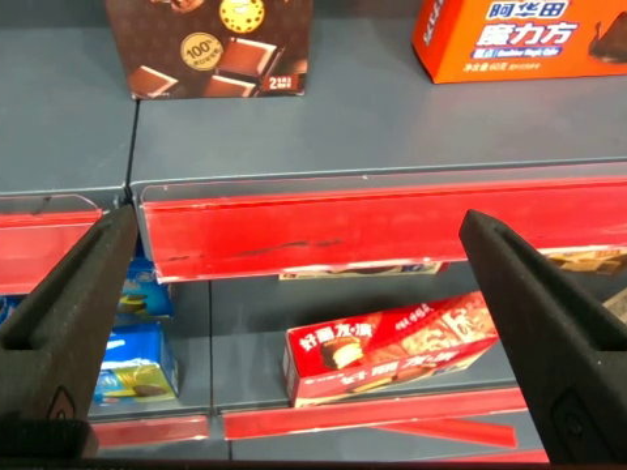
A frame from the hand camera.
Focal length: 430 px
Operator: For the log: distance between pixel (608, 129) and pixel (371, 188)? (in cm) Roughly is fine.
Robot: 13 cm
Operator: Depth to pixel (122, 109), please. (in cm) Roughly is fine.
Robot: 21 cm
Operator: What is the Euclidean distance between pixel (423, 400) and pixel (621, 388)? (in cm) Roughly is fine.
Robot: 51 cm
Operator: Pixel (621, 388) closer than pixel (387, 95)?
Robot: Yes
